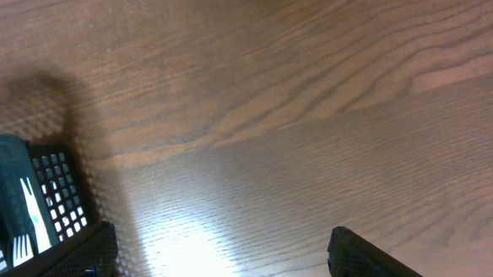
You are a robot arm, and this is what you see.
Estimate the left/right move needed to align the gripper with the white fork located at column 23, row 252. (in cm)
22.9 cm left
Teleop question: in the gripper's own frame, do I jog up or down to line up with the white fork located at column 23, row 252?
Down
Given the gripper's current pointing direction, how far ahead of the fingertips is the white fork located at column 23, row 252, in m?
Approximately 0.160 m
